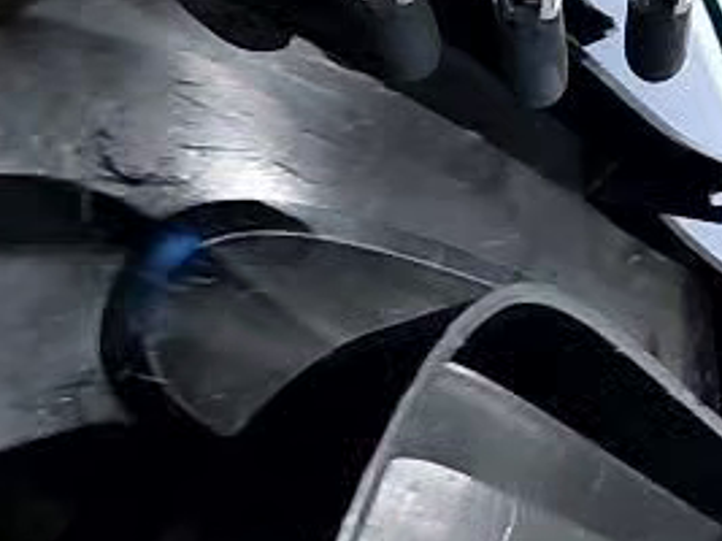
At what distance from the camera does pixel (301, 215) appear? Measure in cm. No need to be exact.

Looks like 28 cm.

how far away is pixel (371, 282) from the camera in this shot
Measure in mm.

The camera is 291 mm from pixel (371, 282).

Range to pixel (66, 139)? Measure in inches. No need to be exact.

7 in, roughly.

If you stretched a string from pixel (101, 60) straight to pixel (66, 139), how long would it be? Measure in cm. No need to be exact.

I'd say 2 cm.

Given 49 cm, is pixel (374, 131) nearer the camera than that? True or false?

True

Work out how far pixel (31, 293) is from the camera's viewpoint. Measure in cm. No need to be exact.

Somewhere near 16 cm.

